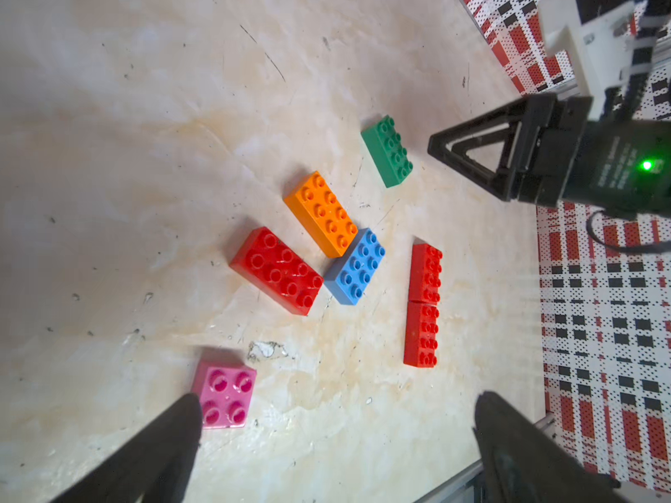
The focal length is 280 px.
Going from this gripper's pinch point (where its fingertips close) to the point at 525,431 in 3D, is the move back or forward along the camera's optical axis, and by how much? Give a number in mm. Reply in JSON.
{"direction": "back", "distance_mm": 22}

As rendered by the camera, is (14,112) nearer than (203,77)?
Yes

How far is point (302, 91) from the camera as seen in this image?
0.250 m

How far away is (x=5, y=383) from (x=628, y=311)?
34.61 inches

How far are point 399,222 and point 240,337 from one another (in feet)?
0.686

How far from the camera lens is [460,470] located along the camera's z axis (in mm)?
367

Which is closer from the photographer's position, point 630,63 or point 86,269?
point 86,269

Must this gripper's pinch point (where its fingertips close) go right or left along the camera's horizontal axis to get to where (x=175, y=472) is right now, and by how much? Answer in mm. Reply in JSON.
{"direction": "left", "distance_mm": 47}

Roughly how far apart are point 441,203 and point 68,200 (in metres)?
0.379

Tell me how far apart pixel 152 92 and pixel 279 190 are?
0.099 metres

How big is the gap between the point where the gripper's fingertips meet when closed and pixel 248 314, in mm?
125

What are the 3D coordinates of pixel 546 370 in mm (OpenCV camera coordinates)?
(491, 259, 659)

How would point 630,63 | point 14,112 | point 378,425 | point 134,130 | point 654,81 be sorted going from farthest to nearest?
1. point 654,81
2. point 378,425
3. point 630,63
4. point 134,130
5. point 14,112

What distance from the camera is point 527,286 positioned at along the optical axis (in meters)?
0.596

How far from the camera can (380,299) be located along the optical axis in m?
0.294

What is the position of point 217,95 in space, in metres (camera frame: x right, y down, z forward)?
(-0.085, -0.105, 0.201)

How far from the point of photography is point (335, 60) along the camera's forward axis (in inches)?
11.06

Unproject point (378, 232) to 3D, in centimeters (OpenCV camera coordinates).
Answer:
(4.5, -1.9, 30.0)

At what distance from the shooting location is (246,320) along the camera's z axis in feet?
0.662

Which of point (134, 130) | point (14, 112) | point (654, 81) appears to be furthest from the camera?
point (654, 81)

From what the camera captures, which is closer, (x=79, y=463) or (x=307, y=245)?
(x=79, y=463)

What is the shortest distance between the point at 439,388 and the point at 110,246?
0.356 metres

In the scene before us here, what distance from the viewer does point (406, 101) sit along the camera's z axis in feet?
1.173

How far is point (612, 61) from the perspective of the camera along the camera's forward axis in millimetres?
190

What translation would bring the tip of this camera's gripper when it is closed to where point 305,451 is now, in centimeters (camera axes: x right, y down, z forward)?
(-2.4, 9.8, 12.8)

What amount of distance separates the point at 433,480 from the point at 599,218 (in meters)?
0.663

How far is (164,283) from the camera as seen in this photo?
17.1 cm
